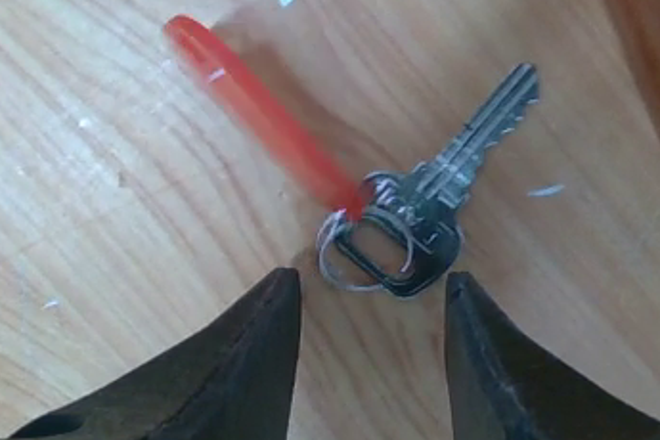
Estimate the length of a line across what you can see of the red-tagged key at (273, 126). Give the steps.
True size ~ 5.3 cm
Edge pixels: (170, 20), (360, 214)
Size in the image = sqrt((360 - 170)**2 + (214 - 20)**2) = 272 px
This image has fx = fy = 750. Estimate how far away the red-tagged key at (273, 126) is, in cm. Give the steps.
Depth = focal length * true size / size in the image = 750 * 5.3 / 272 = 14.6 cm
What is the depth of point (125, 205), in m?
0.150
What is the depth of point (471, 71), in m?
0.148
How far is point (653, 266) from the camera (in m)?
0.156
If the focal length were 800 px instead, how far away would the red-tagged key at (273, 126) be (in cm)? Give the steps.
Depth = focal length * true size / size in the image = 800 * 5.3 / 272 = 15.6 cm
